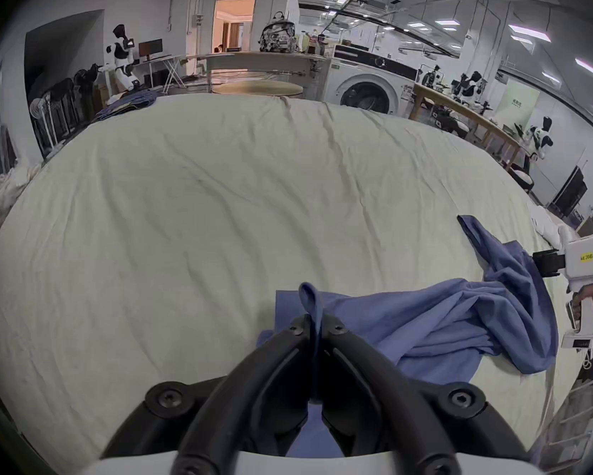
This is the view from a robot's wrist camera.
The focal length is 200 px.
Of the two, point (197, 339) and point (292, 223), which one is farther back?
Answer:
point (292, 223)
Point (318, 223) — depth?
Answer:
about 0.261 m
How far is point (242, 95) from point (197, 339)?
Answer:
about 0.818 m
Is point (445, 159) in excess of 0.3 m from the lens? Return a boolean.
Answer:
true
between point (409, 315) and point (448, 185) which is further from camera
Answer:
point (448, 185)
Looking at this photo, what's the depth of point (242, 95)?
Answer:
about 0.647 m
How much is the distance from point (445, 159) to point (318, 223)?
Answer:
about 0.527 m
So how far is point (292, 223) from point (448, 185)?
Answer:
about 0.398 m
